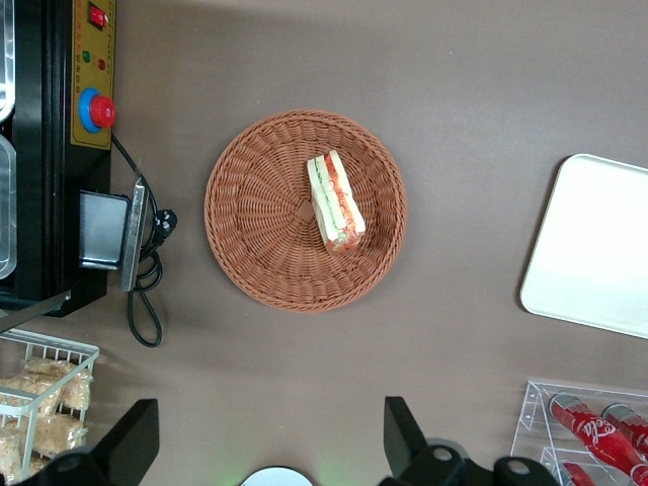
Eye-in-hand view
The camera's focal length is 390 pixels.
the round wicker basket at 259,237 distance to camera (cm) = 60.8
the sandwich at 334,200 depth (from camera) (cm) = 52.4
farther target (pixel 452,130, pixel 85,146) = pixel 452,130
